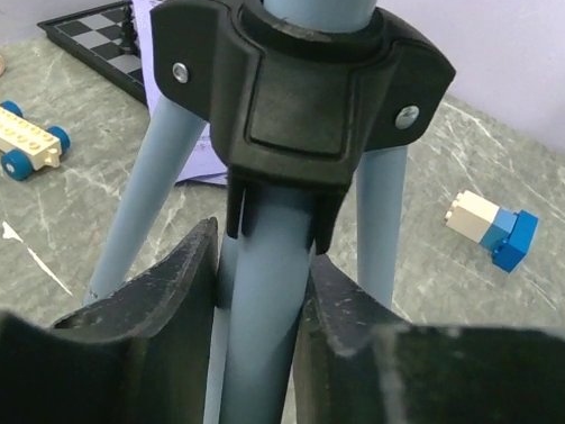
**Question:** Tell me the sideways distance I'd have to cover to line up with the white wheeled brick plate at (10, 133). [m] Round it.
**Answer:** 0.25 m left

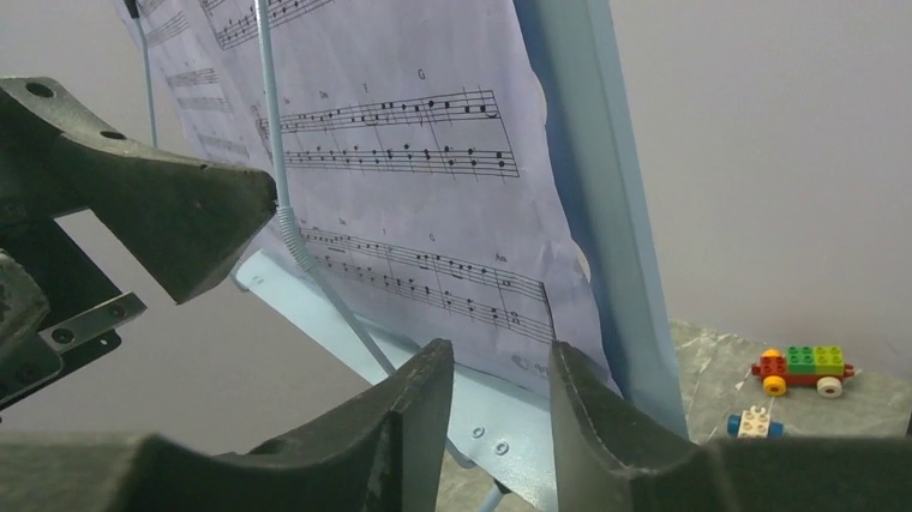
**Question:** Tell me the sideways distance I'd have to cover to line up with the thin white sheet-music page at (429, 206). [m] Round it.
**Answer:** 0.02 m left

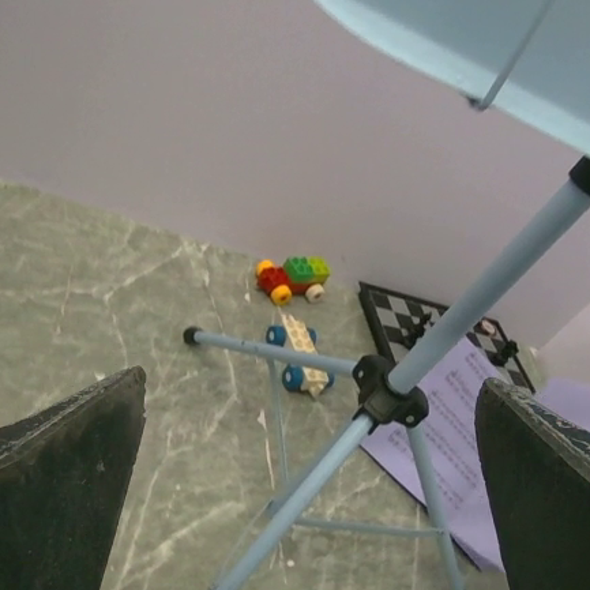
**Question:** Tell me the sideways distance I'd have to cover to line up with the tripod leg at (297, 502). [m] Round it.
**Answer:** 0.02 m left

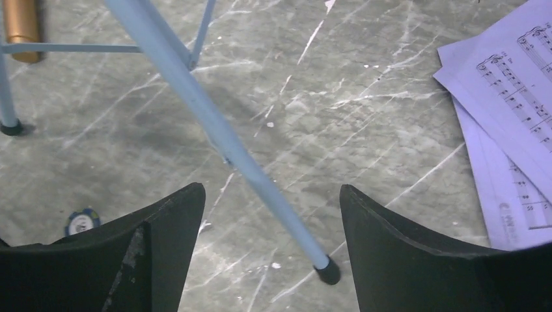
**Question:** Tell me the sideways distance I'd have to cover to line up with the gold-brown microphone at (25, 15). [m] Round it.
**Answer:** 0.32 m left

